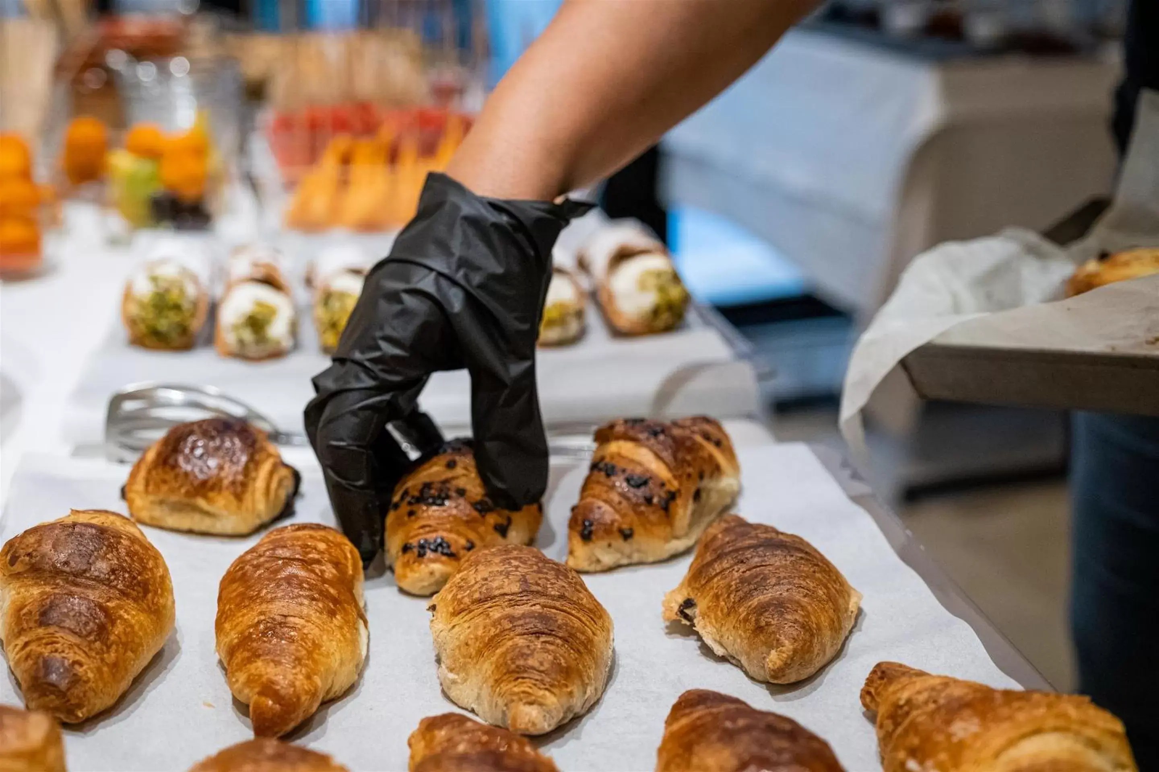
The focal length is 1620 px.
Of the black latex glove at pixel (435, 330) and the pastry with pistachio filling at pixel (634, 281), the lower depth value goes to the black latex glove.
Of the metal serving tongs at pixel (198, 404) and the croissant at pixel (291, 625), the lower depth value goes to the croissant.
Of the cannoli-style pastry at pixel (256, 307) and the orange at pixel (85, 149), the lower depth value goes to the cannoli-style pastry.
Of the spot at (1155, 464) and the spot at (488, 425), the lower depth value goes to the spot at (488, 425).
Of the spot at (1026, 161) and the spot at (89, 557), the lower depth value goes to the spot at (89, 557).
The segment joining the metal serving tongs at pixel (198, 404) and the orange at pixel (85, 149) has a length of 52.1 cm.
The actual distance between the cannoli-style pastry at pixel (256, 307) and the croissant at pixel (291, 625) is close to 33.8 cm.
